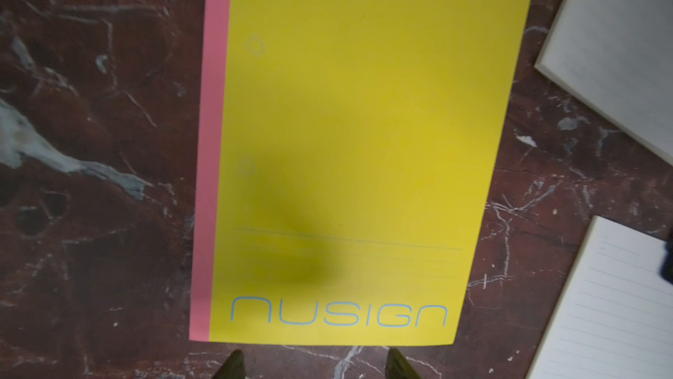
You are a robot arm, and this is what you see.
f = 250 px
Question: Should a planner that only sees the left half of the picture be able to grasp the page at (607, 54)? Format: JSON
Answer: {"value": "no"}

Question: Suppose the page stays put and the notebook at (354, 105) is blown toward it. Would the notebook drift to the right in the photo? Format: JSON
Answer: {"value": "yes"}

